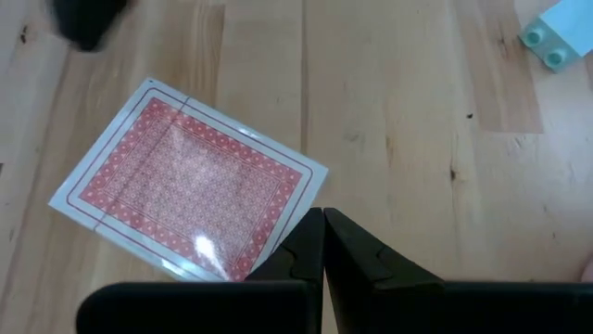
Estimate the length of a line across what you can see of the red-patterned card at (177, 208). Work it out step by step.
True size ≈ 7.5 cm
Endpoints: (149, 262), (226, 116)
Size in the image = √((226 - 149)² + (262 - 116)²) = 165 px
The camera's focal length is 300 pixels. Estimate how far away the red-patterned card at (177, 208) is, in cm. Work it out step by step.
Depth = focal length × true size / size in the image = 300 × 7.5 / 165 = 13.6 cm
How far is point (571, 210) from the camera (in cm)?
14.9
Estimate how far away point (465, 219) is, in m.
0.144
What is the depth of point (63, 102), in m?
0.147
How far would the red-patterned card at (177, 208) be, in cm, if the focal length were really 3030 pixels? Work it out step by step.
Depth = focal length × true size / size in the image = 3030 × 7.5 / 165 = 137.7 cm
